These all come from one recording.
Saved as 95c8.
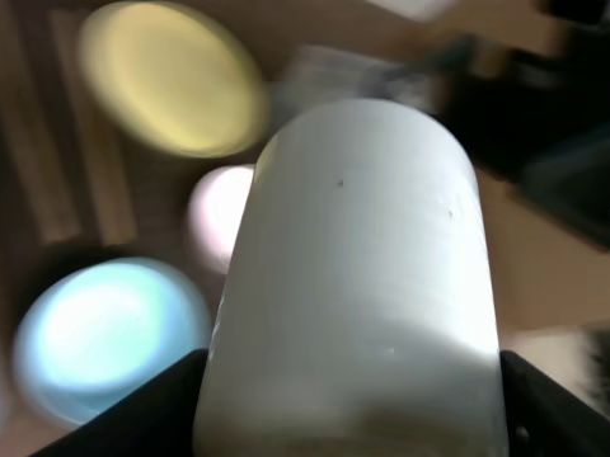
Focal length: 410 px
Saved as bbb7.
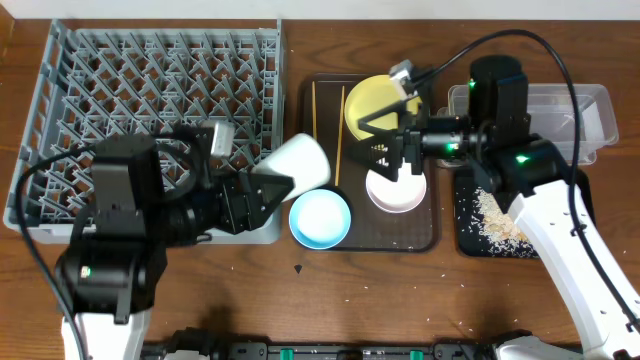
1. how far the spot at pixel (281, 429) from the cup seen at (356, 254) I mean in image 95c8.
roughly 0.03 m
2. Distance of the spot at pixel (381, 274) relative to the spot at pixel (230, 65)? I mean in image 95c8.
roughly 0.50 m
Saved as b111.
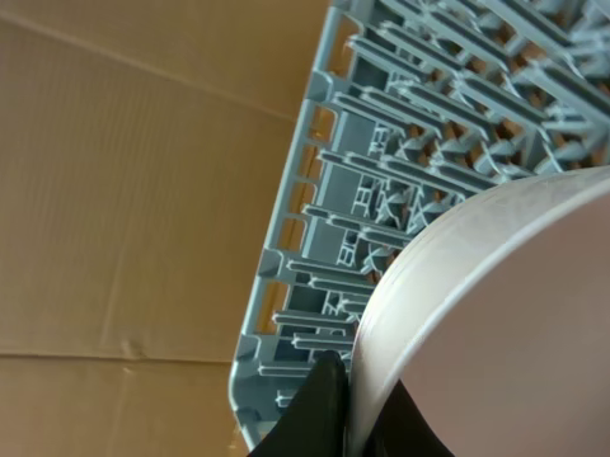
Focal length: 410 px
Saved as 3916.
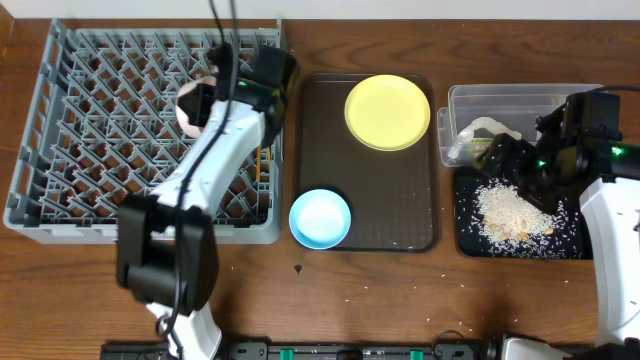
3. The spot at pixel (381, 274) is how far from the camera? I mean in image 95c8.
roughly 0.07 m
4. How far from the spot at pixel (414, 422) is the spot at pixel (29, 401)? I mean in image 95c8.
roughly 0.35 m
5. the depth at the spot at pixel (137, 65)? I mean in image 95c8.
roughly 0.45 m
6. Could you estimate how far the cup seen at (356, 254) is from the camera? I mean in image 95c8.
roughly 0.08 m
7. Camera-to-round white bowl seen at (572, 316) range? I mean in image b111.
roughly 0.11 m
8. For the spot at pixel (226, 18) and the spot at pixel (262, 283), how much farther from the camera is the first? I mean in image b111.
roughly 0.10 m
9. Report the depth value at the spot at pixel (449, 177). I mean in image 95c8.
roughly 0.10 m
